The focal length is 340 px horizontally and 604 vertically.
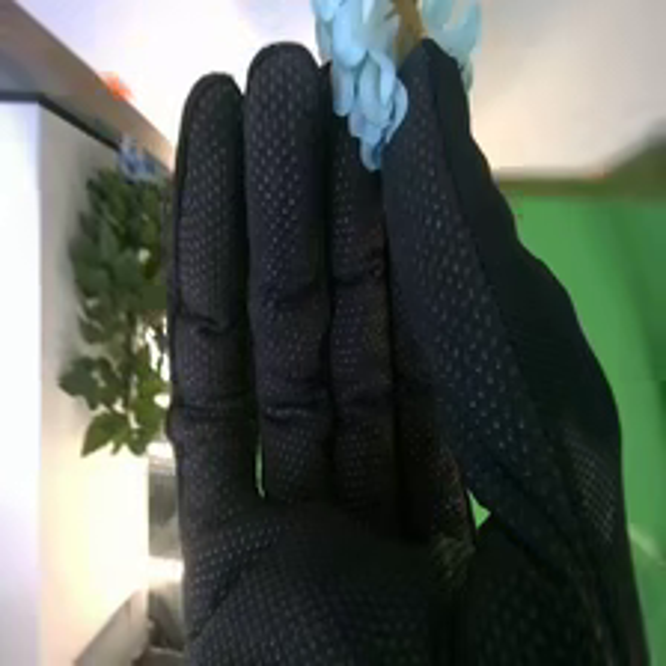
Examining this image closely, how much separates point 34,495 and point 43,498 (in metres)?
0.05

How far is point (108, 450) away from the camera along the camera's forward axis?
9.282 feet

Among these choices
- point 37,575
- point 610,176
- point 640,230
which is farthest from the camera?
point 37,575

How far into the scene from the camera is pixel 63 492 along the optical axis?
2468mm

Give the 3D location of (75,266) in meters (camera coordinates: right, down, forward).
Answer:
(-1.990, -0.278, 2.541)

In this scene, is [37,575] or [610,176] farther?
[37,575]

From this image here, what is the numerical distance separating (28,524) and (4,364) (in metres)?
0.65

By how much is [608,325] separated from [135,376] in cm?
302.9

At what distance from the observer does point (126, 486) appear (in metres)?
3.07

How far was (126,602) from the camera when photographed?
3.15 metres

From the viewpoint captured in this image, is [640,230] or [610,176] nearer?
[610,176]

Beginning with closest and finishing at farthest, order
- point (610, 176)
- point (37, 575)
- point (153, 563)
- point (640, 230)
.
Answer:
point (610, 176)
point (640, 230)
point (37, 575)
point (153, 563)

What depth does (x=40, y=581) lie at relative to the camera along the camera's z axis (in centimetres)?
231.3

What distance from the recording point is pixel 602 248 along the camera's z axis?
3.441 feet

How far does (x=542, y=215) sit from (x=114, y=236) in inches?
110.84

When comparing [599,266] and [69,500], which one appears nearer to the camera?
[599,266]

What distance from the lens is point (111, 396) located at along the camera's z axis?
262.5 centimetres

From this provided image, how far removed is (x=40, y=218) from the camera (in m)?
2.31

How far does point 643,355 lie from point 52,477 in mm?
3330

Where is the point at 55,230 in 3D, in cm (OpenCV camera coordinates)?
(-203.6, -40.9, 240.8)

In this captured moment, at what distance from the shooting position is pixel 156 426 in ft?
8.99

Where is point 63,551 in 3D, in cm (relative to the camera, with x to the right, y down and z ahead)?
(-202.3, 92.2, 247.2)

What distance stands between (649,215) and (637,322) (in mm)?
187
